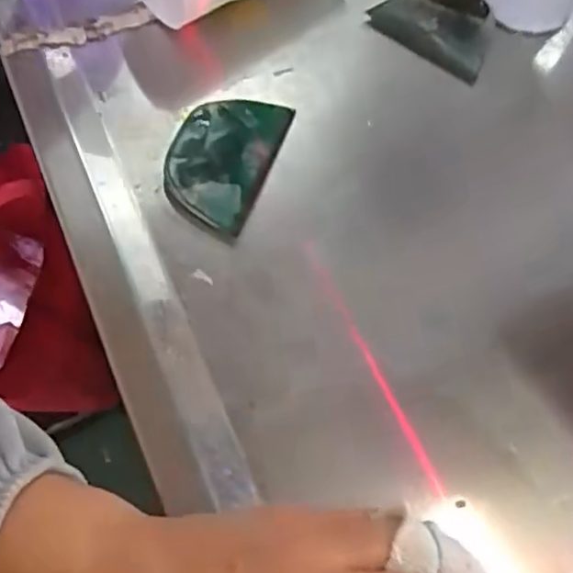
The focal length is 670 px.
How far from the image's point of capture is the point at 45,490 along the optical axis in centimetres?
27.0

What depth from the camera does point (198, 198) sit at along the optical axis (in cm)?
37.9

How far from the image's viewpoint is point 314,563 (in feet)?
0.782

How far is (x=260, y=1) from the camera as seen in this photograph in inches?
18.77

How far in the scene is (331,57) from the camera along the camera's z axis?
1.485ft

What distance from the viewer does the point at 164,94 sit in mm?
457

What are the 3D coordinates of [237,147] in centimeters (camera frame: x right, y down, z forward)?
(-3.0, -8.1, 39.7)

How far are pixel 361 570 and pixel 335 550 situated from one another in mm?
11

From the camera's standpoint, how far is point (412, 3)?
0.459 meters

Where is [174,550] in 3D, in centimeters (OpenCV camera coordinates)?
(-4.2, 9.8, 24.3)

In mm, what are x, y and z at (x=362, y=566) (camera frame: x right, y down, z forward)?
(27, 101, 239)

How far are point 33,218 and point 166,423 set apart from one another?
47.7 centimetres

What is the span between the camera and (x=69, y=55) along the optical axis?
1.453ft

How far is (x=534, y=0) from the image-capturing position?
451mm

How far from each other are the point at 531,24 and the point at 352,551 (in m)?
0.376
